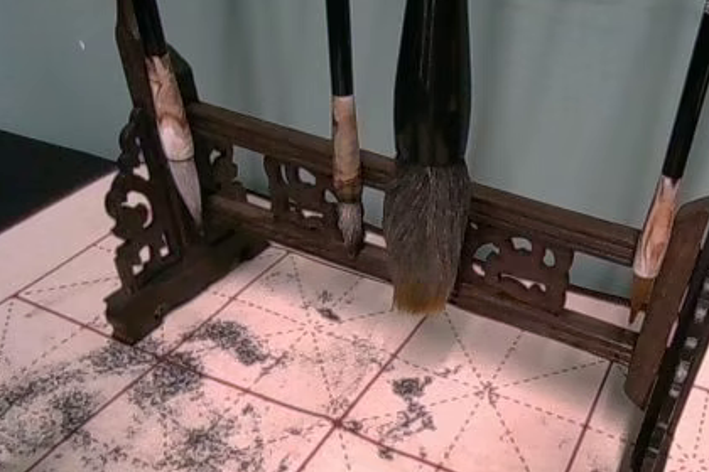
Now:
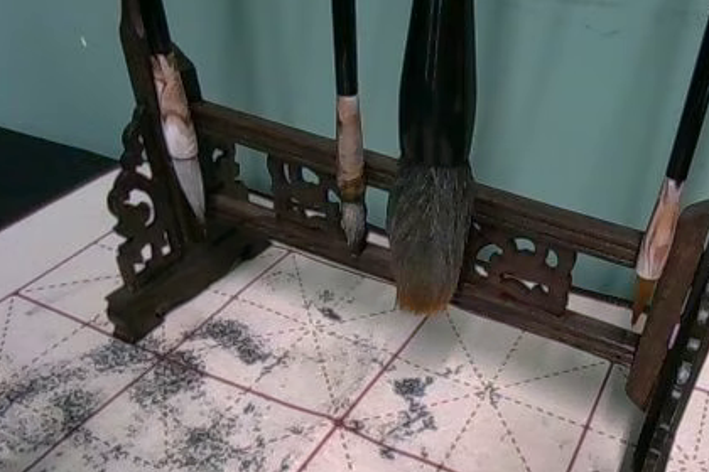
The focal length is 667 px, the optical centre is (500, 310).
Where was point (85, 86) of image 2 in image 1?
[83, 89]
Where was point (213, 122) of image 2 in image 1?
[210, 123]
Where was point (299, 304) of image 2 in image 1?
[298, 304]
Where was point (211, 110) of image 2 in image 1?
[208, 111]
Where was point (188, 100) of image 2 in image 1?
[183, 101]
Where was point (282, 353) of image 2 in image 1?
[281, 353]
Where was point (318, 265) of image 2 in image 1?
[316, 266]
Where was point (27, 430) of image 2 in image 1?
[27, 432]
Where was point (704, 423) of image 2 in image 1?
[704, 422]
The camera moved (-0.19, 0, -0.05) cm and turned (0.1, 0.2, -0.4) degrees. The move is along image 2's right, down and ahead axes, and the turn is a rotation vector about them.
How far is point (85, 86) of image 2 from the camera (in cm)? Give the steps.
In image 1: (83, 89)
Lens distortion: small
With the camera's turn undone = (83, 89) rotated by (-0.1, -0.2, 0.4) degrees = (82, 87)
Disparity in x = 82 - 85 = -3 px, too small to triangulate
Estimated depth: about 43.4 cm
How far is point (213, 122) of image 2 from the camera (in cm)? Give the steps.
In image 1: (210, 123)
Lens distortion: small
With the camera's turn undone = (210, 123) rotated by (-0.1, -0.2, 0.4) degrees = (209, 122)
Disparity in x = 209 - 213 = -4 px, too small to triangulate
Estimated depth: about 28.4 cm
